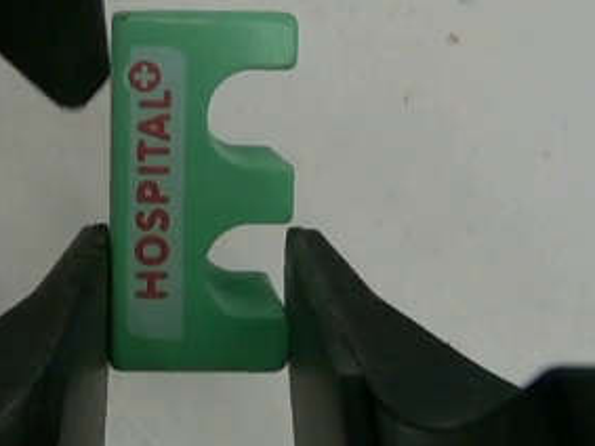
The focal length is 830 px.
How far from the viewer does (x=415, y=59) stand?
1.295 ft

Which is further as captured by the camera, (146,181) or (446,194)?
(446,194)

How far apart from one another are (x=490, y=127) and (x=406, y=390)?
331 mm

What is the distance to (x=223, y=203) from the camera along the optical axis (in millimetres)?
134

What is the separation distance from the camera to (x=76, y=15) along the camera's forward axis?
16.9 centimetres

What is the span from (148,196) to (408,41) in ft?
0.950

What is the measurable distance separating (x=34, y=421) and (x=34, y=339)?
0.67 inches

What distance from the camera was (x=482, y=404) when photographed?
0.073m

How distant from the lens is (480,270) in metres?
0.365

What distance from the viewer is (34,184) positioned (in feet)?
1.030

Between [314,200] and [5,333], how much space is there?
0.262 meters

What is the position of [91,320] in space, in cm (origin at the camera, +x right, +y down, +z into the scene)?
(-2.8, 1.3, 11.1)

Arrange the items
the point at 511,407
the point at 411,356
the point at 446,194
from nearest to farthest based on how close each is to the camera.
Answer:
the point at 511,407
the point at 411,356
the point at 446,194

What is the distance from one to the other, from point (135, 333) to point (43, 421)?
0.058 m

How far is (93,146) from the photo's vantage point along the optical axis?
1.074 ft

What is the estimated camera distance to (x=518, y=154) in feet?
1.290

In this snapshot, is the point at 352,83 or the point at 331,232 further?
the point at 352,83

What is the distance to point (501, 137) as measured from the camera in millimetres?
394

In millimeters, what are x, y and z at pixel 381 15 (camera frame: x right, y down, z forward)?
(40, -100, 398)

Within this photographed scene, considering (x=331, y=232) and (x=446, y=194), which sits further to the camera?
(x=446, y=194)

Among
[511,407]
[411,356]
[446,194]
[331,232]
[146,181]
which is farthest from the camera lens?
[446,194]

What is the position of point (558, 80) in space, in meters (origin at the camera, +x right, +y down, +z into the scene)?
(0.128, -0.071, 0.418)

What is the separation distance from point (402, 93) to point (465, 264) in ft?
0.272
